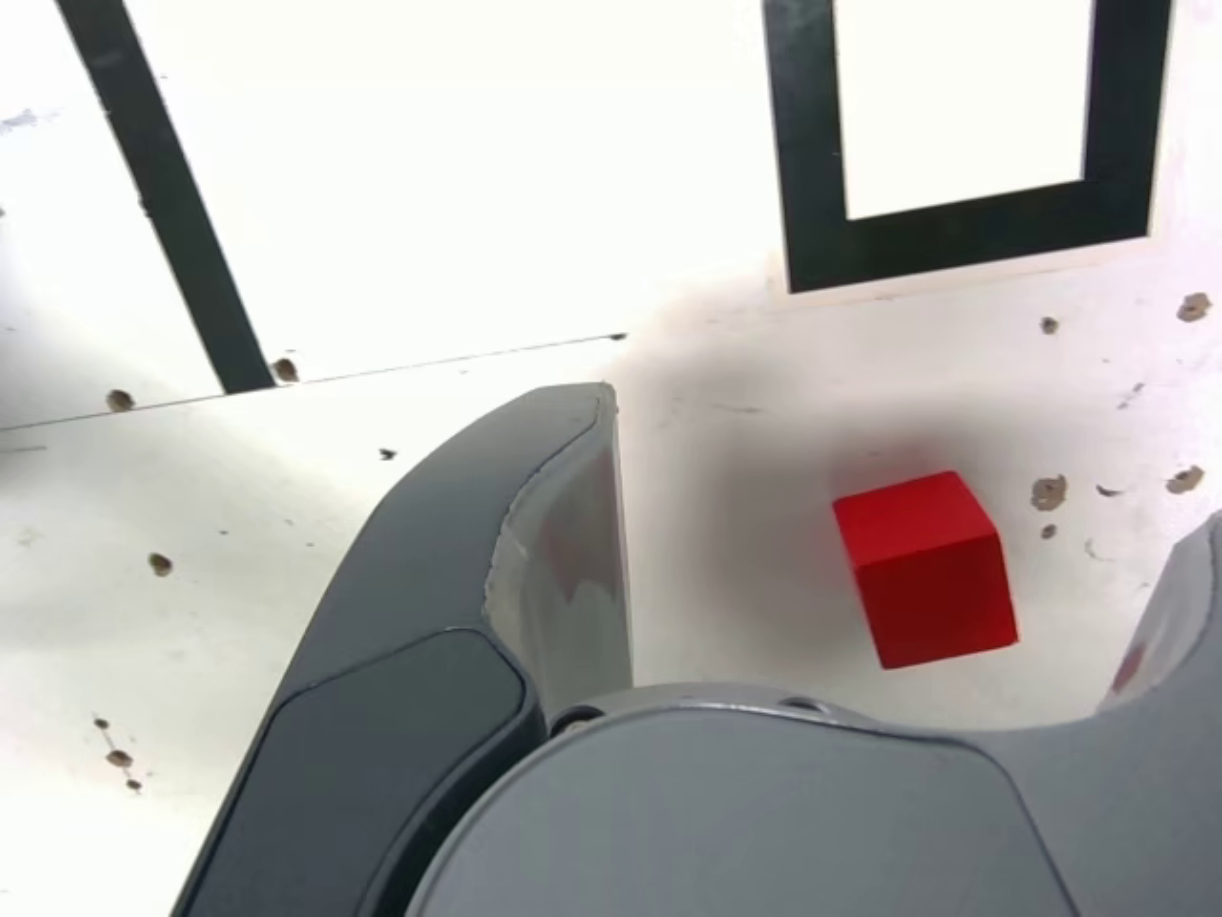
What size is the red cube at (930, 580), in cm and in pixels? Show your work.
Real span ≈ 5.3 cm
Opposite edges: (906, 484), (949, 656)
Apparent span = √((949 − 906)² + (656 − 484)²) = 177 px
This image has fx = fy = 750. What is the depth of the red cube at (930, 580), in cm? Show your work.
Depth = focal length × real span / apparent span = 750 × 5.3 / 177 = 22.5 cm
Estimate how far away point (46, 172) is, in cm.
22.7
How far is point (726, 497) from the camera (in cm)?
25.0
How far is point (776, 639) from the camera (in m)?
0.271
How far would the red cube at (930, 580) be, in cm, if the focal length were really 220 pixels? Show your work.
Depth = focal length × real span / apparent span = 220 × 5.3 / 177 = 6.6 cm
